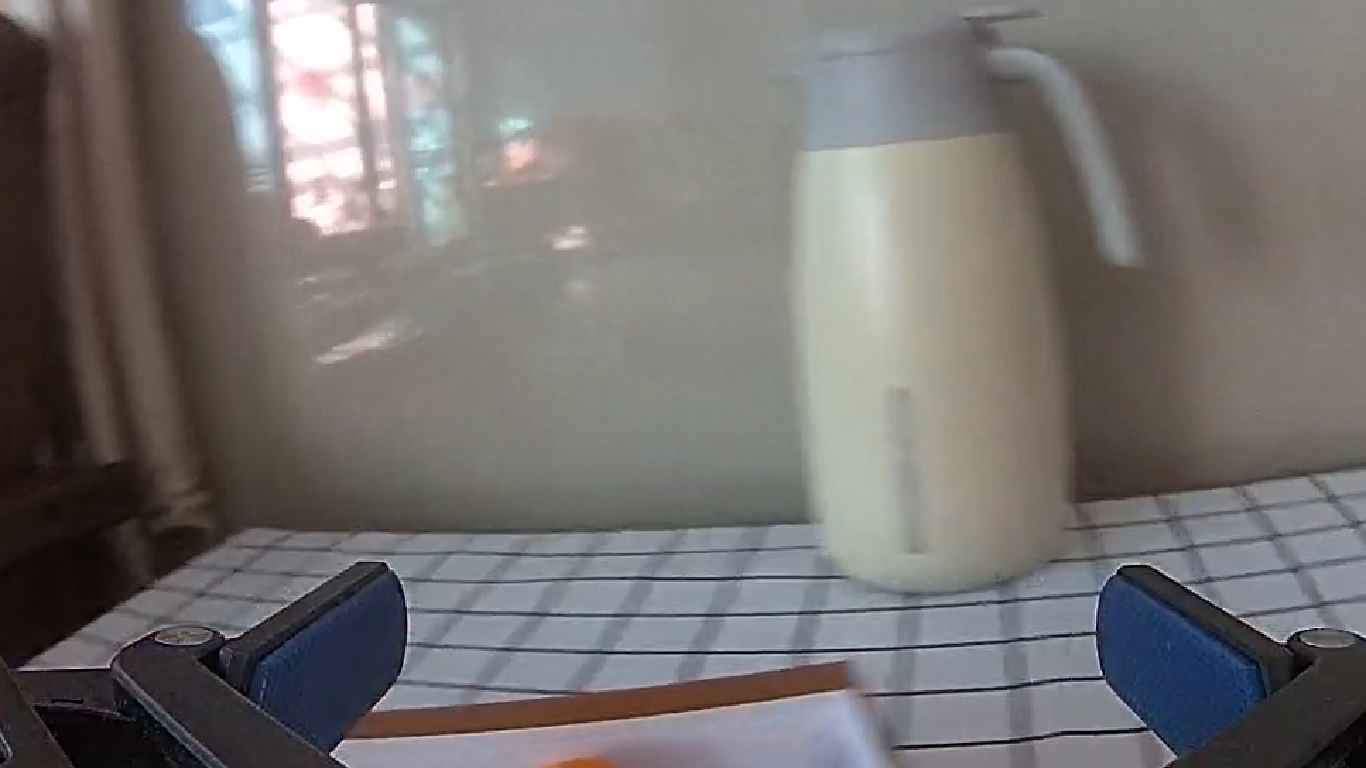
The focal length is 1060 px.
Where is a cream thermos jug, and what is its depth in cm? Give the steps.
Pixel: (933, 379)
Opposite edges: (950, 19), (984, 583)
Apparent size = sqrt((984 - 950)^2 + (583 - 19)^2) = 565 px
Actual size ≈ 27.1 cm
Distance = focal length * actual size / apparent size = 1060 * 27.1 / 565 = 50.8 cm
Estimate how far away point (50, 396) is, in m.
0.66
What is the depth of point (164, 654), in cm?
8.7
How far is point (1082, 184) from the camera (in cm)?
59.9
